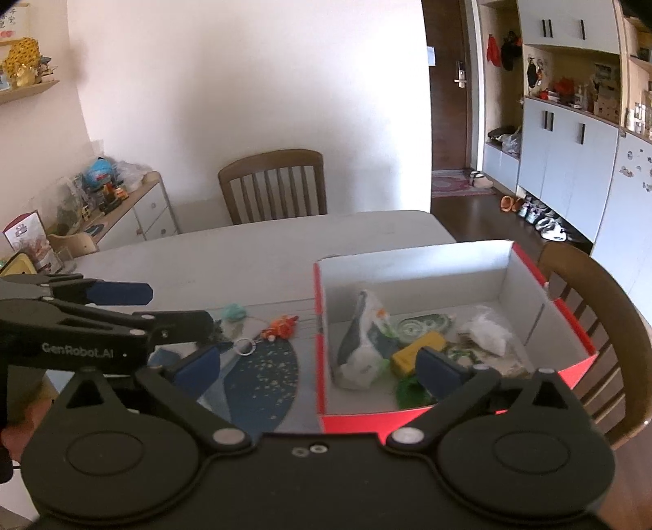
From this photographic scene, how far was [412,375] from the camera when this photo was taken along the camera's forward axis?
318 millimetres

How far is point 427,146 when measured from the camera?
49.32 inches

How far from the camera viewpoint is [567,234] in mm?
1670

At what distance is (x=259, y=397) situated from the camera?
0.351 m

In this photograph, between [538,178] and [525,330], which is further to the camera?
[538,178]

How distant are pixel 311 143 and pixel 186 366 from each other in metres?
1.300

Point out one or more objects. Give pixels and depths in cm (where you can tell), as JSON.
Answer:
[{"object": "orange toy", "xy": [281, 326], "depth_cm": 42.3}, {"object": "yellow block", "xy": [410, 352]}, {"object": "key ring", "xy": [244, 348]}, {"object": "teal scrap", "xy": [236, 312], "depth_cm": 45.3}, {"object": "white pouch", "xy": [362, 346], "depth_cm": 30.4}, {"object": "red shoebox", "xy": [370, 425], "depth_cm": 21.4}]

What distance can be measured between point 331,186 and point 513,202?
5.897ft

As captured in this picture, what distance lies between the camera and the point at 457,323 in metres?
0.397

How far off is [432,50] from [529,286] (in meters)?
2.888

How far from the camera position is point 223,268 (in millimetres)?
588

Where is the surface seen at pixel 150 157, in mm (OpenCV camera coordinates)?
(-808, -575, 1196)

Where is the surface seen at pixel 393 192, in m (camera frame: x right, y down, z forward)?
(0.352, -0.418, 1.393)

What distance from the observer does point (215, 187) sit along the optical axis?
1324mm

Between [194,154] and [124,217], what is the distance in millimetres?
457

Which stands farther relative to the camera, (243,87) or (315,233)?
(243,87)

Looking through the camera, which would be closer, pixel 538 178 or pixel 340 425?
pixel 340 425

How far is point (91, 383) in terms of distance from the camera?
0.066 meters
